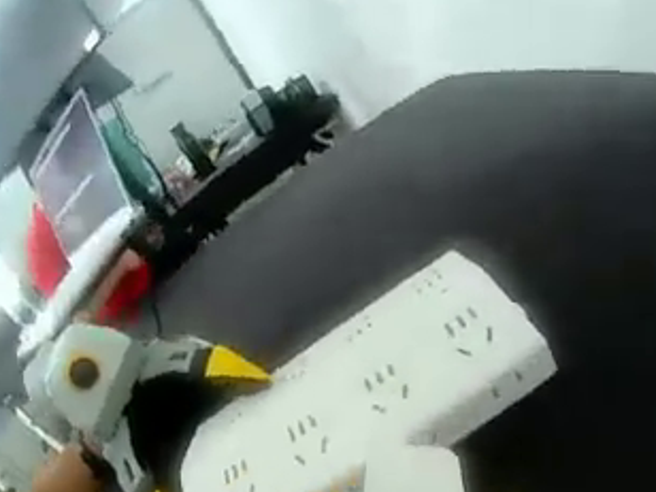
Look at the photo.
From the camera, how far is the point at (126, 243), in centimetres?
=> I'd say 66.7 cm.
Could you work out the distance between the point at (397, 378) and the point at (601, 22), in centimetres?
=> approx 45.8 cm
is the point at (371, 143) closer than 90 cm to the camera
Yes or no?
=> yes
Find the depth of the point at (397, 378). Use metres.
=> Around 0.195 m.
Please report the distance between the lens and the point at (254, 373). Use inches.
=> Approximately 9.6 in.
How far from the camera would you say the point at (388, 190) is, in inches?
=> Close to 17.9 in.
